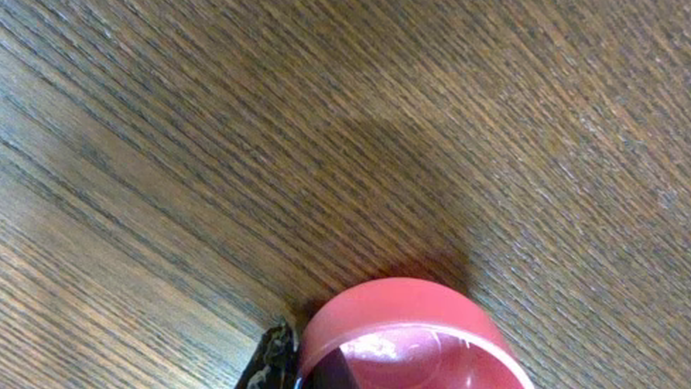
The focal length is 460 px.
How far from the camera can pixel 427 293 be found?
0.303 ft

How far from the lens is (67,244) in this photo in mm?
89

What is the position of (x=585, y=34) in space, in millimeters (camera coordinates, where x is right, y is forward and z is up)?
(46, 91, 31)

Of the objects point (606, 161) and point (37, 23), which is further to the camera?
point (606, 161)

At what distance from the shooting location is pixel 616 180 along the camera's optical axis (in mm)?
101

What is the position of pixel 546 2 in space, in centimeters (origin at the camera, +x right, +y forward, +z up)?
(3.7, 8.8, 3.6)

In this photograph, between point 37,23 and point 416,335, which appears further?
point 416,335

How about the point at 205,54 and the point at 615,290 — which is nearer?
the point at 205,54

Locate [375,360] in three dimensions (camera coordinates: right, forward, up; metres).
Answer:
(0.006, 0.100, -0.036)

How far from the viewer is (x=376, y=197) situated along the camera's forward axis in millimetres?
95

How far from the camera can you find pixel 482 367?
0.097 metres

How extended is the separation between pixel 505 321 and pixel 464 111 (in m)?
0.050

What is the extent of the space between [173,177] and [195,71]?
0.021m

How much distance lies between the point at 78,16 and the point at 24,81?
0.016m

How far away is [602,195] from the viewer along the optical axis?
3.98 inches

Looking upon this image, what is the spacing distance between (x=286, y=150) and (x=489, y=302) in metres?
0.057

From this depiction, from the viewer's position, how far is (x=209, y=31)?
8.1 centimetres

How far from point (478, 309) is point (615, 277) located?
1.41 inches

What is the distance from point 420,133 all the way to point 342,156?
0.63 inches

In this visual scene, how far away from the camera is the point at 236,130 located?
8.7cm

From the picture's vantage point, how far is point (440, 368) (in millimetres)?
101
